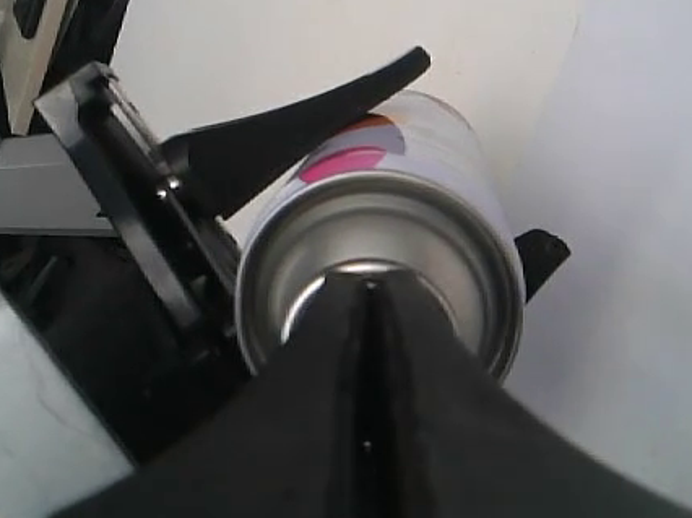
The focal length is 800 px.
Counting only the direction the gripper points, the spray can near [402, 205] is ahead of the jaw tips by 2.5 cm.
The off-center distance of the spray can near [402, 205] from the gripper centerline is 0.6 cm to the right.
